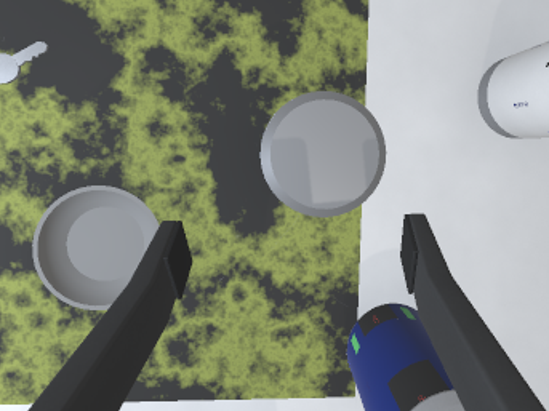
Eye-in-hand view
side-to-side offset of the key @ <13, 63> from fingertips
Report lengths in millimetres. Left 193mm
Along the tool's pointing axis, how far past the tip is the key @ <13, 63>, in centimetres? 17.5cm
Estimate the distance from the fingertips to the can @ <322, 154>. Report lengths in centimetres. 4.9cm
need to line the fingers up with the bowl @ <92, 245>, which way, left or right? Left
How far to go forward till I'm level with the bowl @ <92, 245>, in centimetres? 11.2cm
